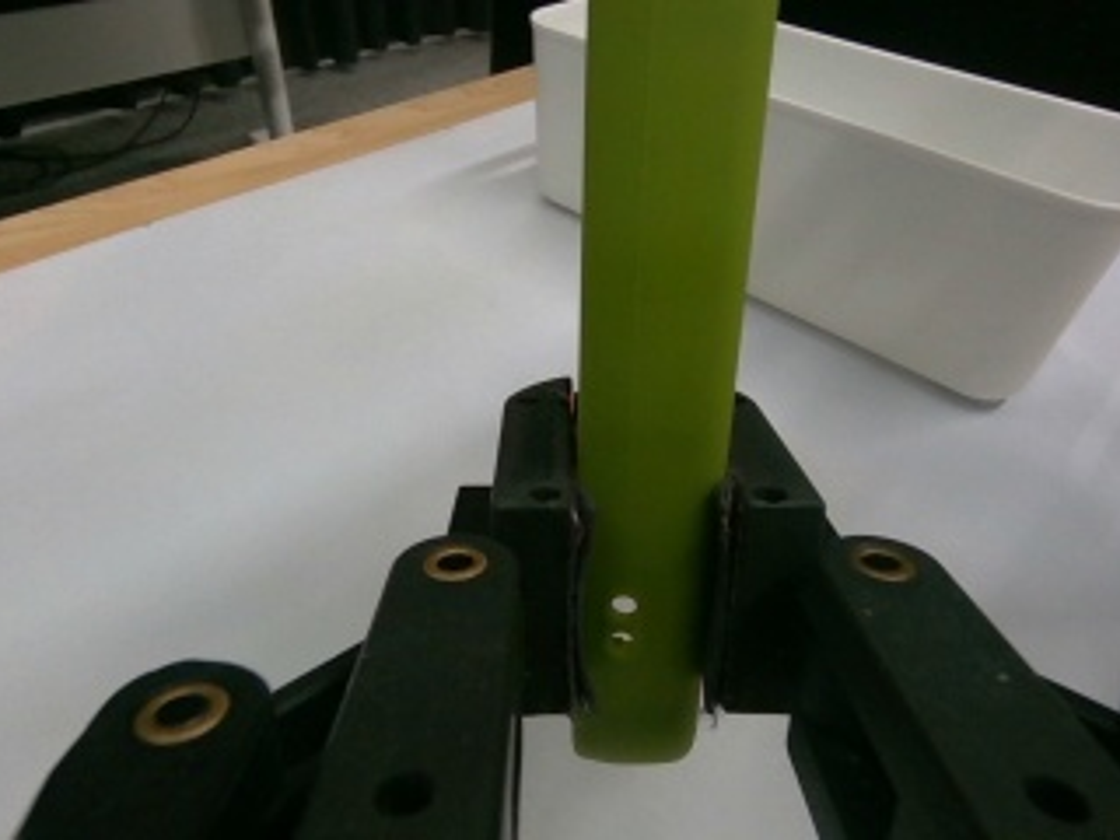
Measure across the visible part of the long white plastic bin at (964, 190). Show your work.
True size ≈ 13.5 cm
Edge pixels: (910, 370), (987, 82)
Size in the image = sqrt((987 - 910)^2 + (370 - 82)^2) = 298 px
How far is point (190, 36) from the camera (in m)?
1.556
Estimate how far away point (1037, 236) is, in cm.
26.4
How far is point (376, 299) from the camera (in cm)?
35.0
